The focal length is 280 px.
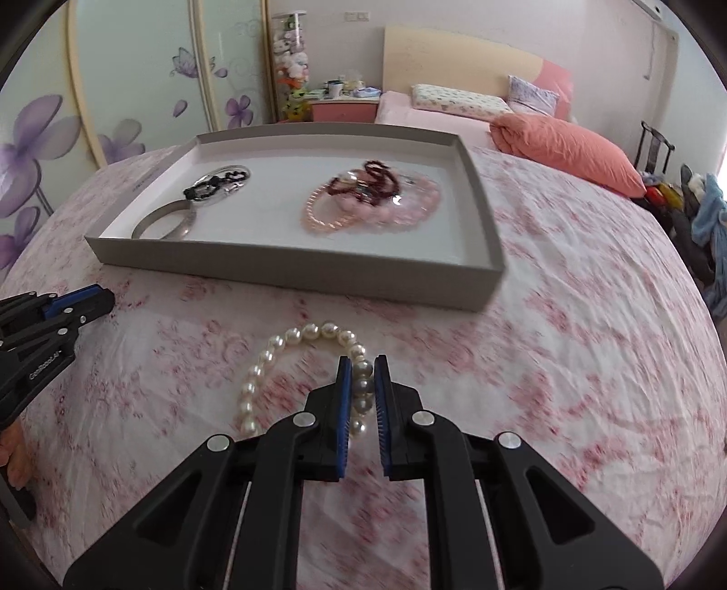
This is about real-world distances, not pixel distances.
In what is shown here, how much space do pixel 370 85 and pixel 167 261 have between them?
217.2 centimetres

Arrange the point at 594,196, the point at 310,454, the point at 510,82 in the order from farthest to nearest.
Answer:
the point at 510,82
the point at 594,196
the point at 310,454

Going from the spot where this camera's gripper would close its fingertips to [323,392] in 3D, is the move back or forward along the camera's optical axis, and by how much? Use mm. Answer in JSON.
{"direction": "back", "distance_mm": 37}

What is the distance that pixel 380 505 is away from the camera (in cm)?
9.0

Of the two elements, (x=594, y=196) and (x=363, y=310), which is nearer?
(x=363, y=310)

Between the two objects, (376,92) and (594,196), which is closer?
(594,196)

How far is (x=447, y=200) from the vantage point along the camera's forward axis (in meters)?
0.218

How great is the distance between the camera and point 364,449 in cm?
10.6

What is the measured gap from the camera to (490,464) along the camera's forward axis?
59 millimetres

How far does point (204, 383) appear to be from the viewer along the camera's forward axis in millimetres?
121

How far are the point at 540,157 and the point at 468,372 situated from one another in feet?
3.552

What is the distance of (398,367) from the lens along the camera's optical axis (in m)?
0.130

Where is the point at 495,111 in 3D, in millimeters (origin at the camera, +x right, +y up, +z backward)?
(806, 1115, -1301)

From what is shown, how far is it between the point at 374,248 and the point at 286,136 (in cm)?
20.2

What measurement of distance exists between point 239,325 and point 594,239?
312mm

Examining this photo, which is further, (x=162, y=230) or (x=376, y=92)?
(x=376, y=92)

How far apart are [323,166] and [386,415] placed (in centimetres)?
24.4

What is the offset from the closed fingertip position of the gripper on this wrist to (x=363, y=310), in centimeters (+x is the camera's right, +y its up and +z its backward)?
(-0.1, 2.8, -2.2)

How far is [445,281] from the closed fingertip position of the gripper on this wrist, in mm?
58

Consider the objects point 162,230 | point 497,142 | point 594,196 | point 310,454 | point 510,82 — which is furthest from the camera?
point 510,82

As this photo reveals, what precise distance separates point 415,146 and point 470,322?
210 mm

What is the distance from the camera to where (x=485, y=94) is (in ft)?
4.977

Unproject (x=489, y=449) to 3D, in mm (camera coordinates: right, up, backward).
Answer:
(35, -43, -64)

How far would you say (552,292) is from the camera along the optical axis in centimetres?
16.1

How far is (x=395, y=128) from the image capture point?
0.257 meters

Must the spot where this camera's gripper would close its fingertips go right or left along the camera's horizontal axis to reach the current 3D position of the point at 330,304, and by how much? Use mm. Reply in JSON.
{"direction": "left", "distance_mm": 19}

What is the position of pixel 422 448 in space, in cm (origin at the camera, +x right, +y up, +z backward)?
(1.6, -4.1, -6.5)
